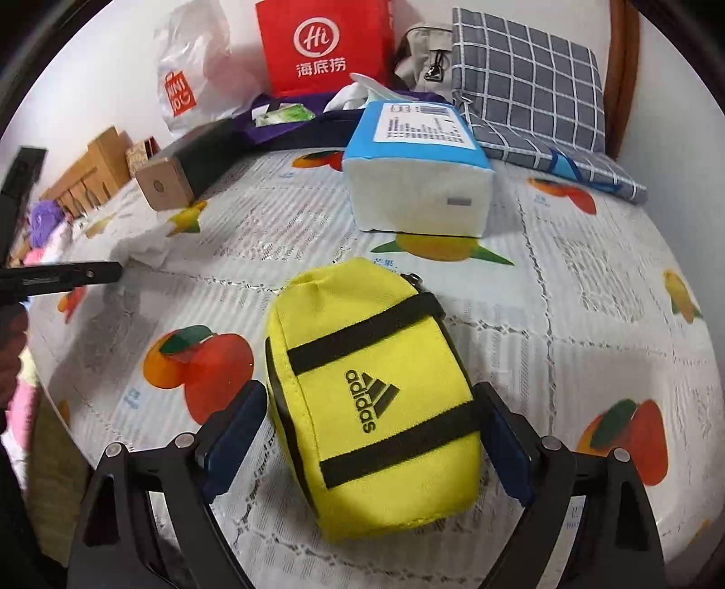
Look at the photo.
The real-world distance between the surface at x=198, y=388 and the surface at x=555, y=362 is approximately 7.3 inches.
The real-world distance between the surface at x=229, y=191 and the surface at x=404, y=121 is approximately 7.3 inches.
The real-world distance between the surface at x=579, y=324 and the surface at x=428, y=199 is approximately 4.7 inches.
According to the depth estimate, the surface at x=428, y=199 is 6.2 inches from the camera.
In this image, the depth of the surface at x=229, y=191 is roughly 9.7 inches.
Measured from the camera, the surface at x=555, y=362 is 4.7 inches away.
